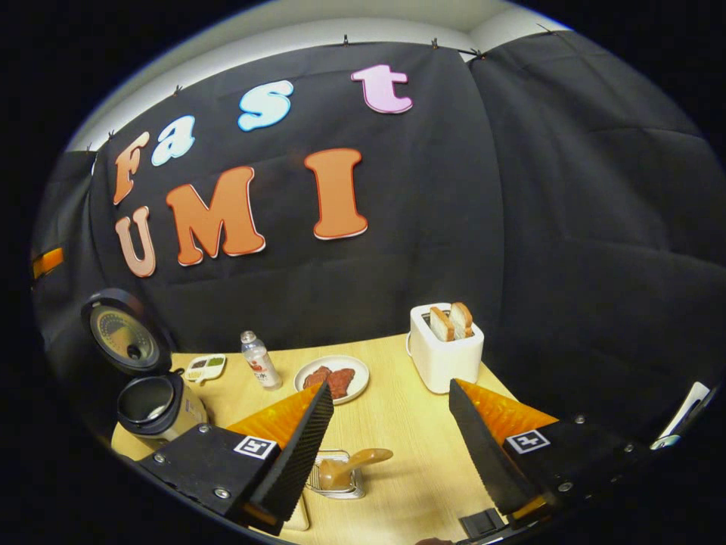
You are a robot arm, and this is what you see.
3D dist pixel column 428, row 311 to pixel column 318, row 201: 0.472 m
pixel column 286, row 250 observed depth: 0.724 m
farther from viewpoint pixel column 428, row 311 vs pixel column 329, row 288: pixel column 329, row 288
pixel column 318, row 201 depth from viewpoint: 0.690 m
pixel column 233, row 298 camera depth: 0.755 m
